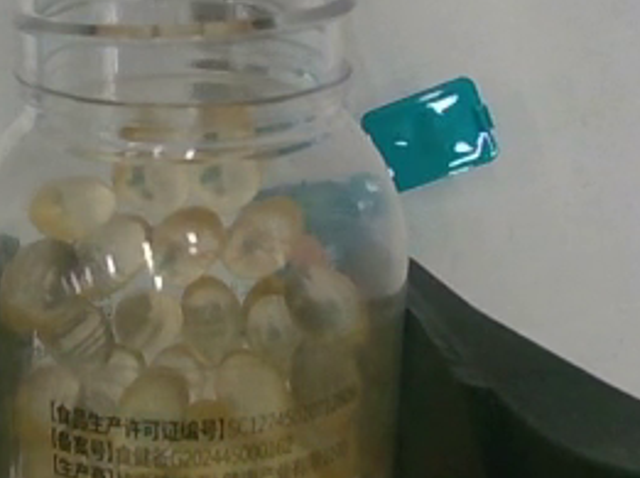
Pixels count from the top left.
<question>Find the distance between the spot at x=381, y=366 and the camera.
[A] 4.1 inches
[B] 2.5 inches</question>
<answer>A</answer>
<question>closer one? the spot at x=575, y=268 / the spot at x=214, y=216
[A] the spot at x=214, y=216
[B] the spot at x=575, y=268</question>
<answer>A</answer>
<question>What's the straight distance from the spot at x=214, y=216 over to the spot at x=116, y=285?</question>
<answer>0.4 inches</answer>
